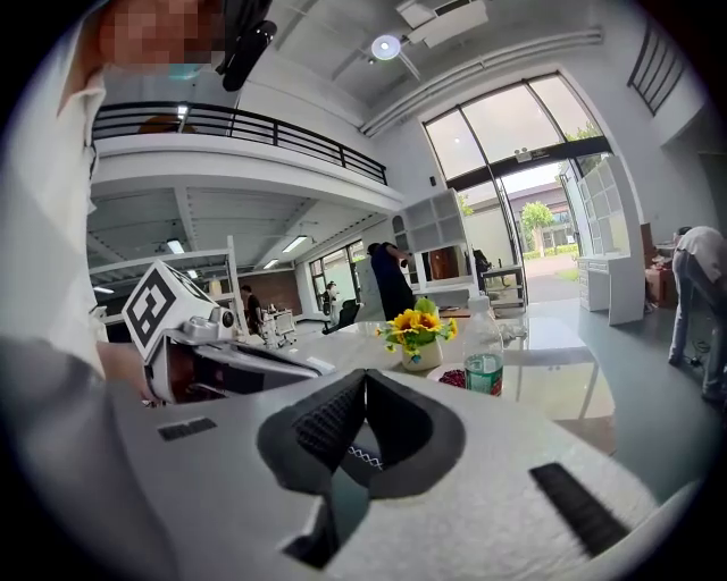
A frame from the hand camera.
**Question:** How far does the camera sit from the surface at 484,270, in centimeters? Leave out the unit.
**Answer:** 262.7

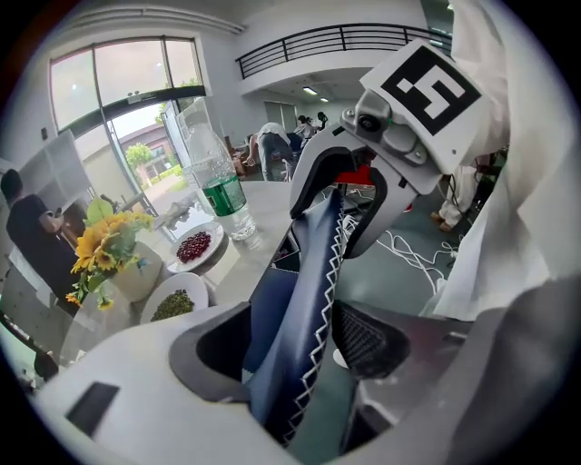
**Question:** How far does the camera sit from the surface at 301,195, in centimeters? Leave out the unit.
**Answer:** 14.3

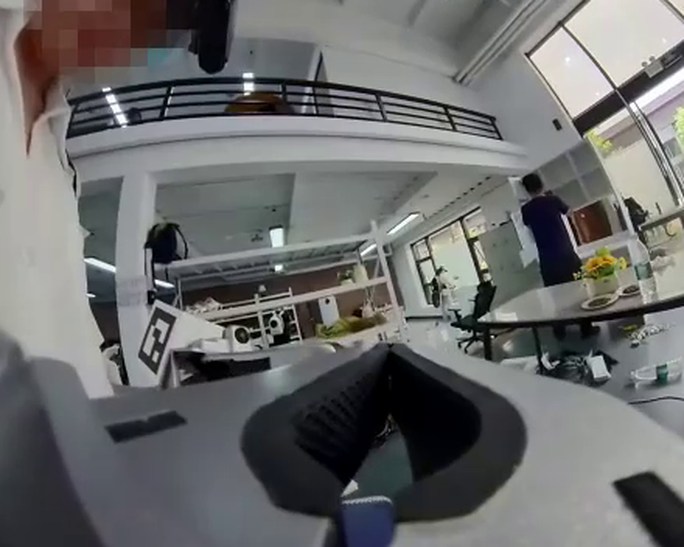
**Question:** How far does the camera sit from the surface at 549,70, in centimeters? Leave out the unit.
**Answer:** 208.9

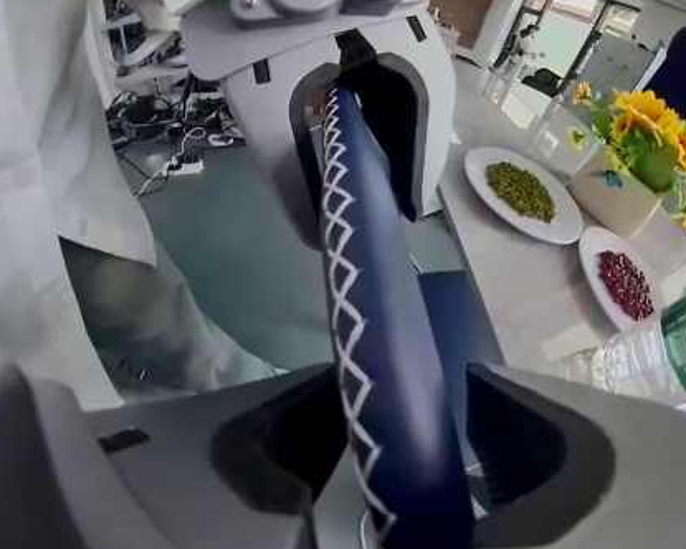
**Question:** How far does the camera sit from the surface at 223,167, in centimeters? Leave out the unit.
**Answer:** 129.6

